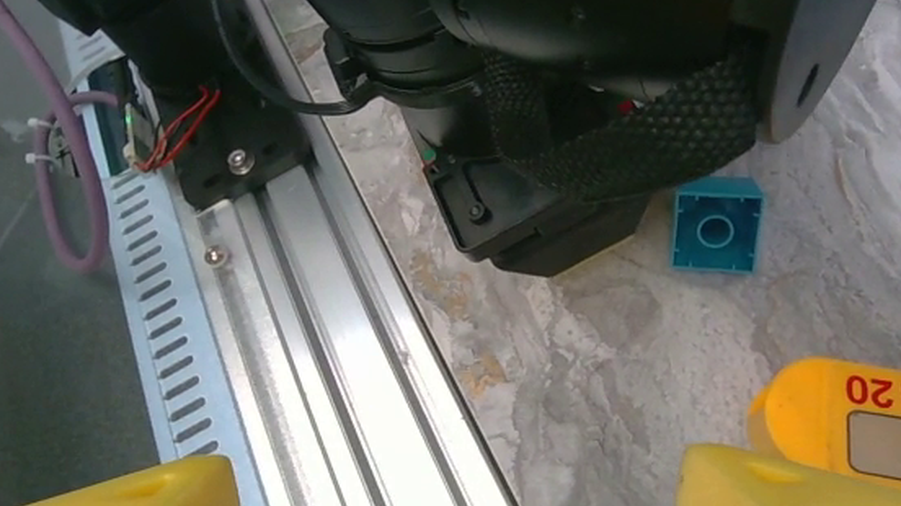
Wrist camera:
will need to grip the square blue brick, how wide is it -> 3.0cm
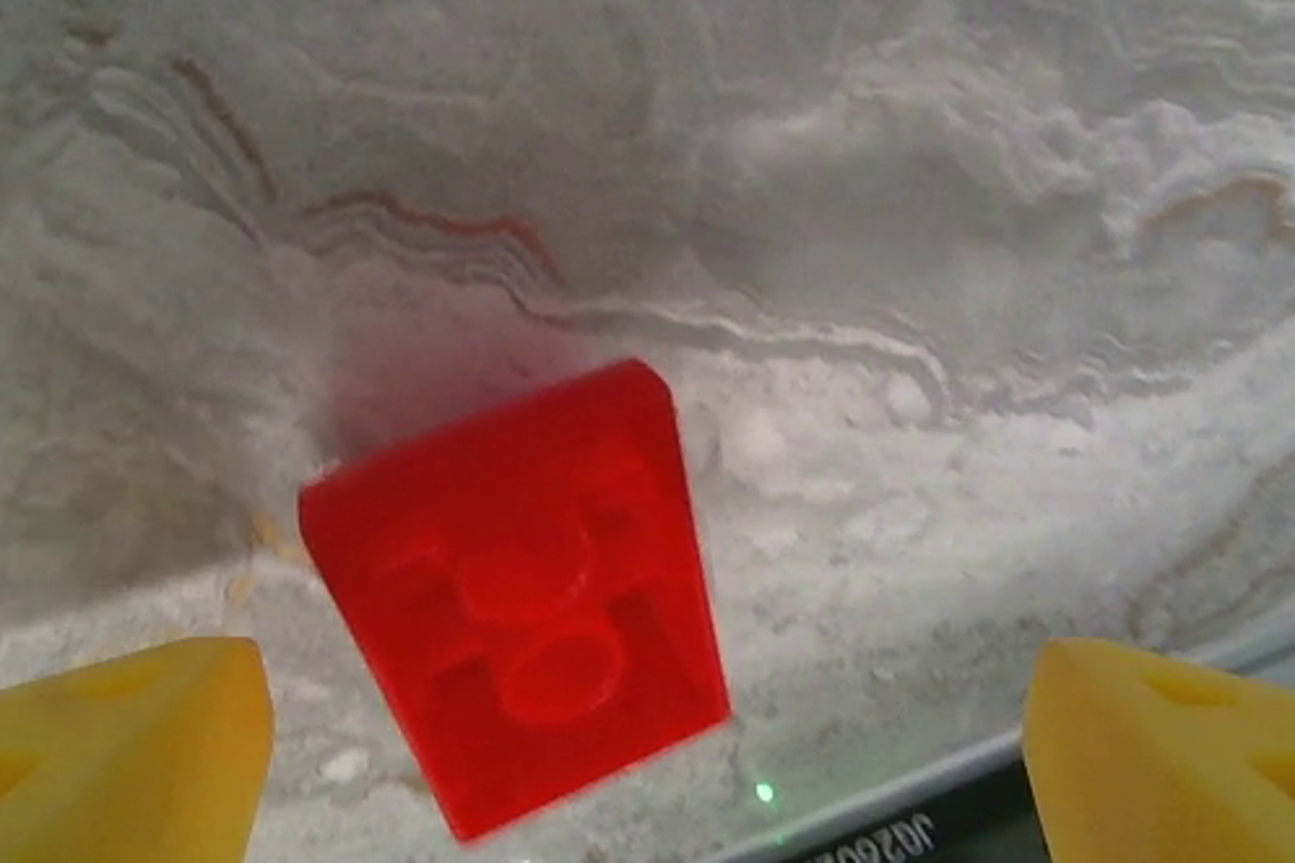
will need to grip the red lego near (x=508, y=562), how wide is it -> 3.1cm
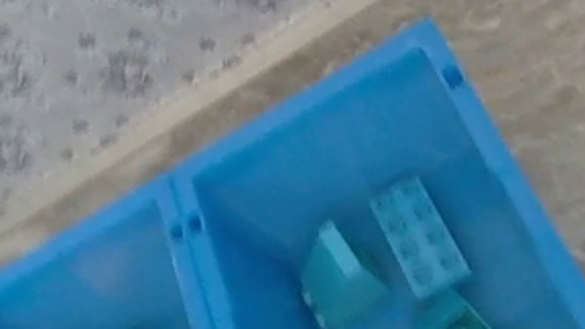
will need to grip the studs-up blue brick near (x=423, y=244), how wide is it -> 3.3cm
